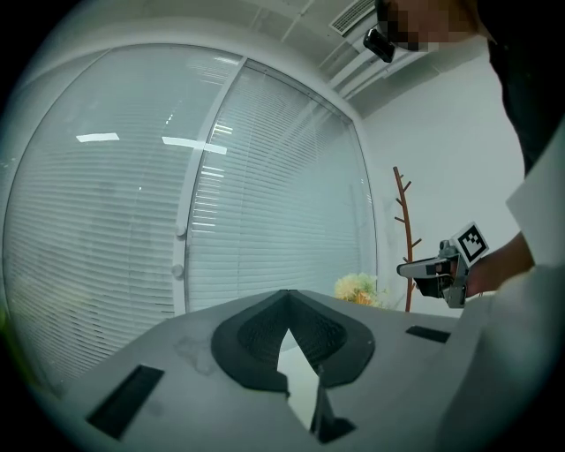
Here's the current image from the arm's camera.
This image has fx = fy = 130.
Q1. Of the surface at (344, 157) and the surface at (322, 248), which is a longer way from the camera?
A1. the surface at (344, 157)

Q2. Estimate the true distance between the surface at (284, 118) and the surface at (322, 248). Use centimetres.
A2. Just about 63.7 cm.

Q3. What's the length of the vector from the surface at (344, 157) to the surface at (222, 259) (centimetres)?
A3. It's about 88.1 cm.

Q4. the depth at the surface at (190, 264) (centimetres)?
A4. Estimated at 30.2 cm.

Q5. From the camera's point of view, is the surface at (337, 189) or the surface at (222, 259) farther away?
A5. My answer is the surface at (337, 189).

